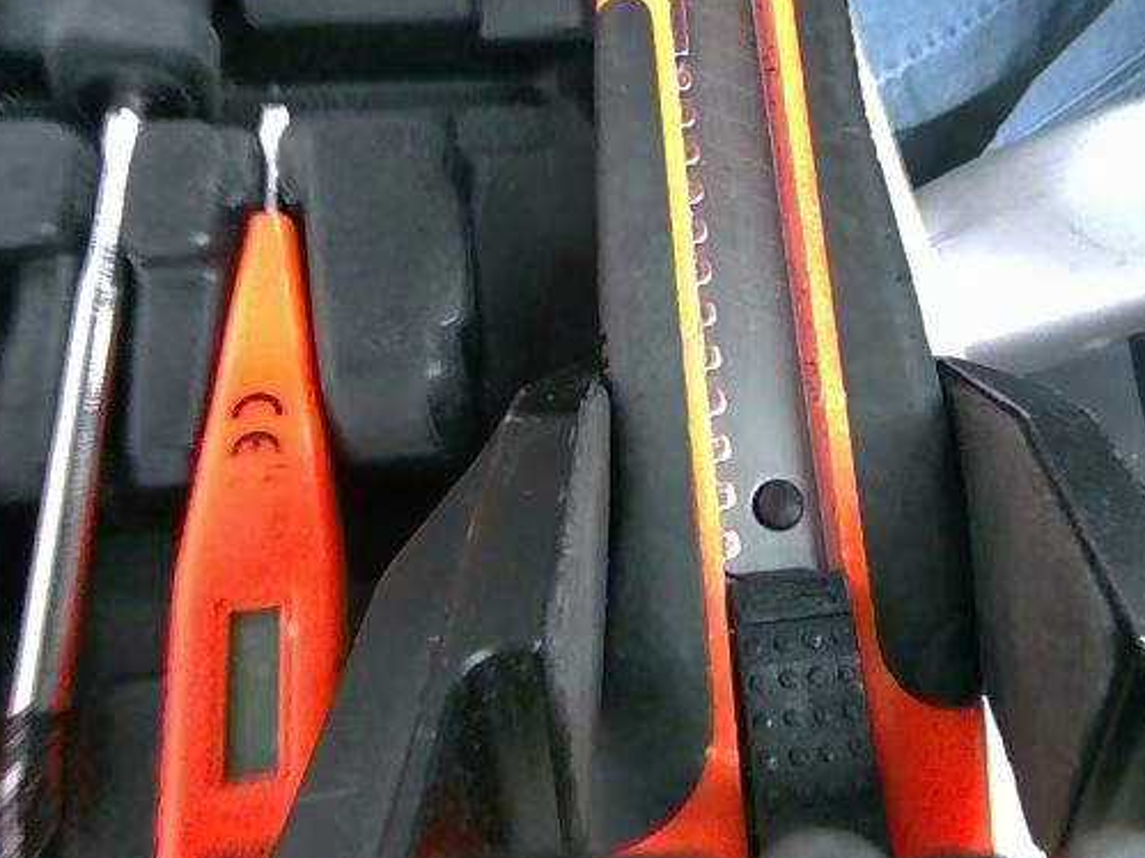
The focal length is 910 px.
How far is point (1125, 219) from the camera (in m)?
0.30
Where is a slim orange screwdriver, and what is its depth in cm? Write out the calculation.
Pixel: (255, 645)
Edge pixels: (190, 496), (337, 506)
Apparent size = sqrt((337 - 190)^2 + (506 - 496)^2) = 147 px
Real size ≈ 1.6 cm
Distance = focal length * real size / apparent size = 910 * 1.6 / 147 = 9.9 cm
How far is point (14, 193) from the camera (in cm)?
11.6
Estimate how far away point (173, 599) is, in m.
0.11
